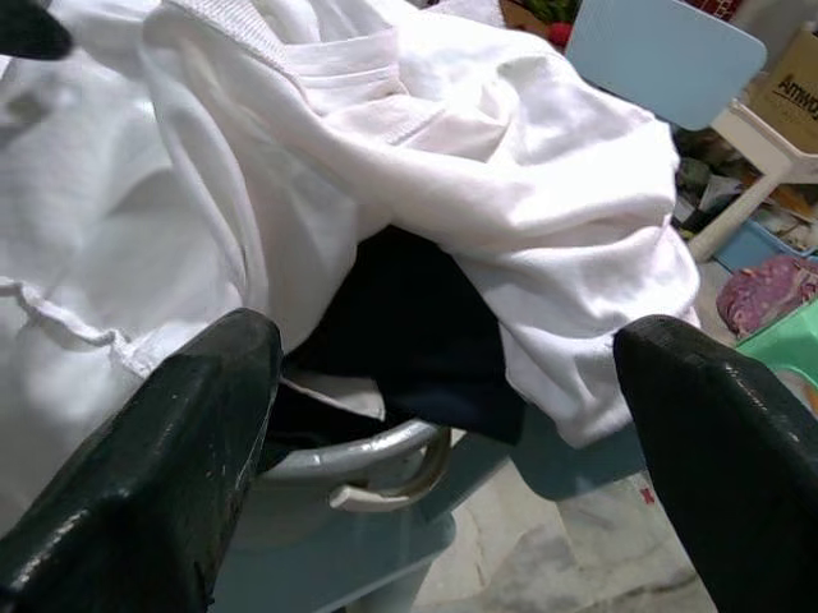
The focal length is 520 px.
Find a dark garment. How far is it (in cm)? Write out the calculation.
Position in the image: (407, 325)
Endpoints: (391, 418), (467, 281)
Size in pixels = sqrt((467 - 391)**2 + (418 - 281)**2) = 157 px
Real size ~ 8.5 cm
Distance from the camera = focal length * real size / size in pixels = 520 * 8.5 / 157 = 28.2 cm
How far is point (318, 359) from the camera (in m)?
0.275
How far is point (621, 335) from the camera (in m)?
0.100
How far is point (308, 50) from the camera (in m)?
0.230
